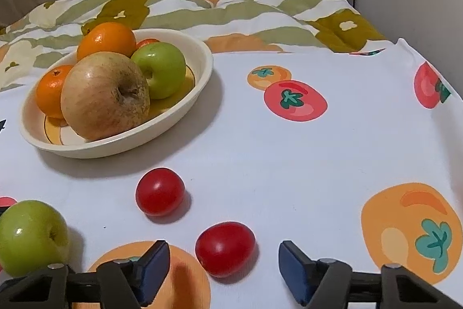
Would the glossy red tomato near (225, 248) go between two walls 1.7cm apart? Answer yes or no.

no

